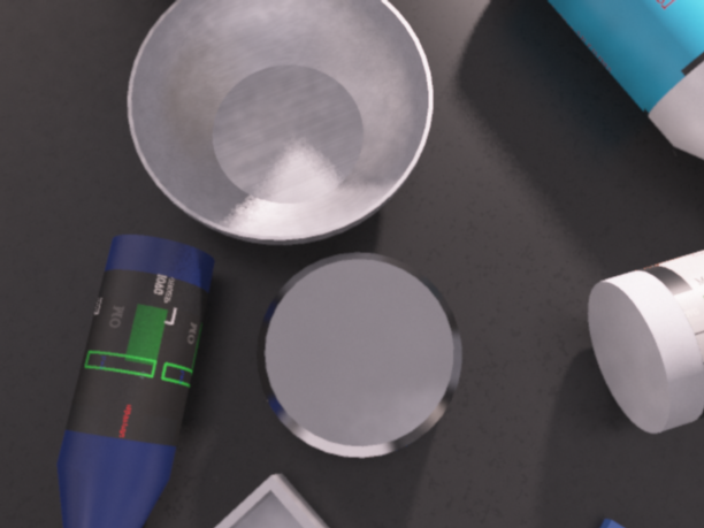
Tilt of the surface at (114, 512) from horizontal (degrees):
33
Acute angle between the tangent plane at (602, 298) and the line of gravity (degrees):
0
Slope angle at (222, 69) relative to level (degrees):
33
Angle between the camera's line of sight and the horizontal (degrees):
75
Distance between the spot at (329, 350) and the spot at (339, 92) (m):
0.14
